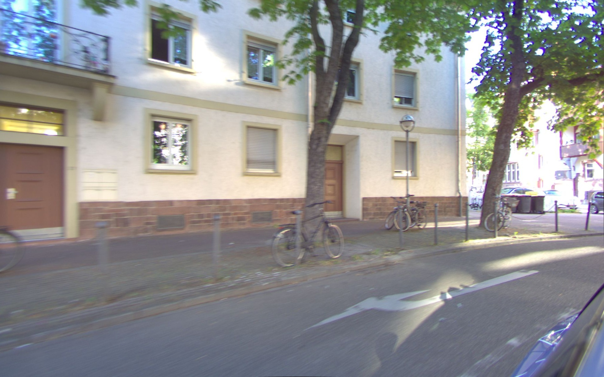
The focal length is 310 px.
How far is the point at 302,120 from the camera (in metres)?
11.7

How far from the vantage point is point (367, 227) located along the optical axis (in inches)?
421

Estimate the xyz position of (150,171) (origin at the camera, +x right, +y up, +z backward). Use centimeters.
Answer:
(-421, 36, -889)

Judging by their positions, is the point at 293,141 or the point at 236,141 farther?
the point at 293,141

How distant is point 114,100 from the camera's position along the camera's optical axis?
8.40 m

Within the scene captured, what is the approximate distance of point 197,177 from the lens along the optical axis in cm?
968

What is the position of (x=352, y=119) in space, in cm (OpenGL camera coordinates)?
(221, 258, -1273)

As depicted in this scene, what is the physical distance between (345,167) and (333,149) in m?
1.36

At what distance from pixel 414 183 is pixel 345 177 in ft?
10.7

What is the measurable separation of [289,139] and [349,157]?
10.1 feet

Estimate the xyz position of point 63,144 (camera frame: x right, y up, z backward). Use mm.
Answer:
(-5792, 950, -7715)

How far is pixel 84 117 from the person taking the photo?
7.99 m

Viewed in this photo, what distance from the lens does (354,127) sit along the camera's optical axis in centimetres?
1276

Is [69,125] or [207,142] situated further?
[207,142]

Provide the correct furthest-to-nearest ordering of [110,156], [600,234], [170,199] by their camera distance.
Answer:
1. [600,234]
2. [170,199]
3. [110,156]

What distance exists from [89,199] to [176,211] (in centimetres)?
218

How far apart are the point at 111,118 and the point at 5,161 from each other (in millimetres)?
2416

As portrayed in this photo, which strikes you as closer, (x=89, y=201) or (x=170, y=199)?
(x=89, y=201)

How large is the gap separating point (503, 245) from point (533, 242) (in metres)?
1.16

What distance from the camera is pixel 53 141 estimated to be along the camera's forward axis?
760cm

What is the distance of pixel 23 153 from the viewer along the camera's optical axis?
7412mm

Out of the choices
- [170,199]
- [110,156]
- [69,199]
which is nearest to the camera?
[69,199]

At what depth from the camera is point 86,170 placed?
797cm
